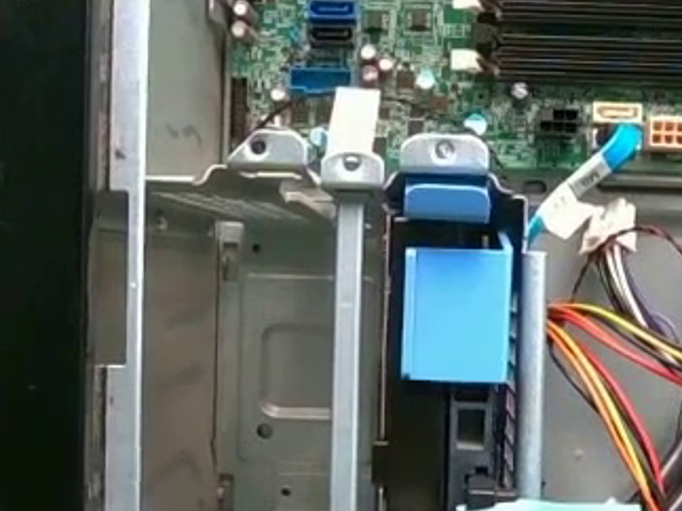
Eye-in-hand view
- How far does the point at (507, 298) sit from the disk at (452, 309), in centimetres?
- About 1.1 centimetres, straight-line.
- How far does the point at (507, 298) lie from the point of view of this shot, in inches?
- About 6.4 inches.
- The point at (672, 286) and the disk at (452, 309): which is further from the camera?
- The point at (672, 286), I'd say.
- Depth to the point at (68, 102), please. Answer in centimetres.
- I'd say 15.3 centimetres.
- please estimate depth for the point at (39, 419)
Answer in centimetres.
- I'd say 15.3 centimetres.
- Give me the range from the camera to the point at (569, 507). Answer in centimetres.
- Roughly 15.2 centimetres from the viewpoint.
